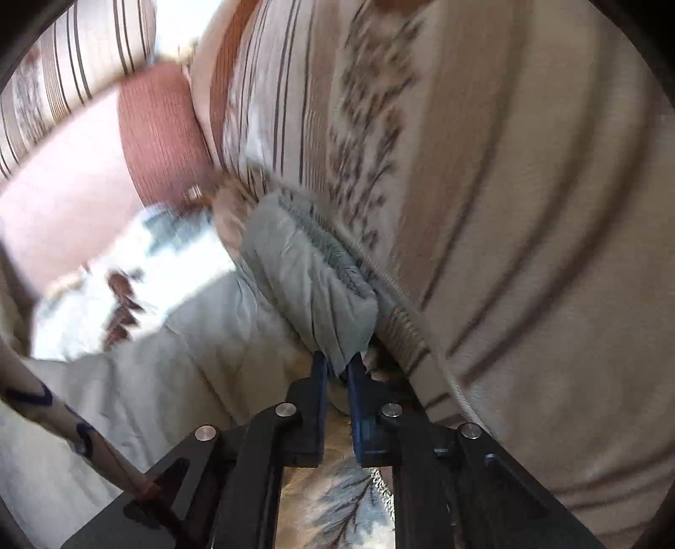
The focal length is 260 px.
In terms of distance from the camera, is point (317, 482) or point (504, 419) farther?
point (317, 482)

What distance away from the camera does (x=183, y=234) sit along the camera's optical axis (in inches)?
10.93

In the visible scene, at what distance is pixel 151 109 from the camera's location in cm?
21.8

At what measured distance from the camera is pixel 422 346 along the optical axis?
0.12m

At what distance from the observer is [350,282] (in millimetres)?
136

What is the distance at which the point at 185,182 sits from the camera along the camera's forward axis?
0.28 metres

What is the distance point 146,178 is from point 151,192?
0.85 inches

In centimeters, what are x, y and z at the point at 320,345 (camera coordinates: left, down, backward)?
(0.6, 2.5, -12.2)

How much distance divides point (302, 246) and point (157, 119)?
302mm

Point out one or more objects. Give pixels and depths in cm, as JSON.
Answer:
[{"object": "striped cushion", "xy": [506, 211], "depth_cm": 6.4}]

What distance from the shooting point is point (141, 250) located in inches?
10.76

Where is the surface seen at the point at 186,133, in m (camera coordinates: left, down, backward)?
(0.192, -0.207, -0.253)

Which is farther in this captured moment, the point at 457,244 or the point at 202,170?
the point at 202,170

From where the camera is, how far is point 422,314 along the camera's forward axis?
0.389 ft

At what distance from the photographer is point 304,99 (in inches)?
5.17

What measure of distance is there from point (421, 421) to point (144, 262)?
0.34 metres

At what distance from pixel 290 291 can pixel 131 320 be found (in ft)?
0.69

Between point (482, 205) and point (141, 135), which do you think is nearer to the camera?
point (482, 205)
